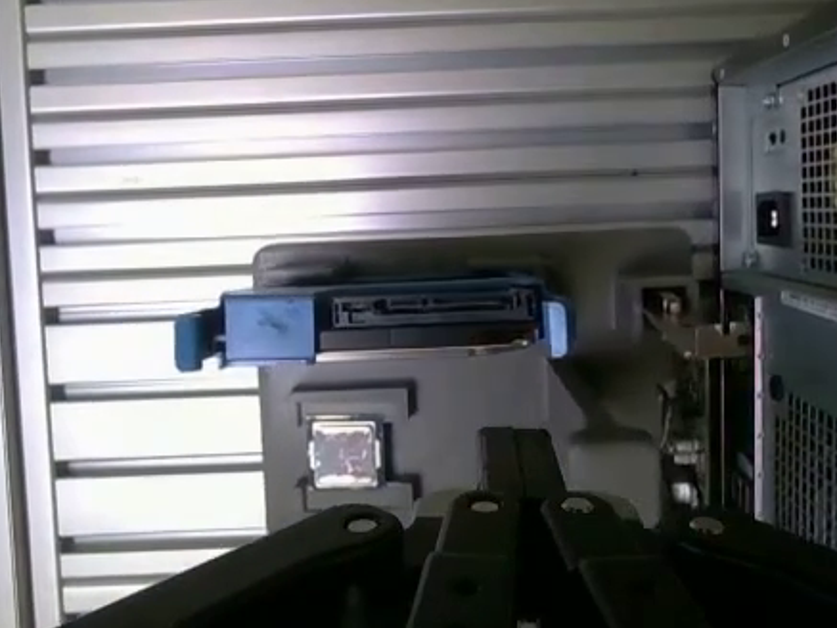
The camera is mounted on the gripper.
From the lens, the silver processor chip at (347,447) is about 36 centimeters away.
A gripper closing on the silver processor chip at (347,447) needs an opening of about 3 centimeters.
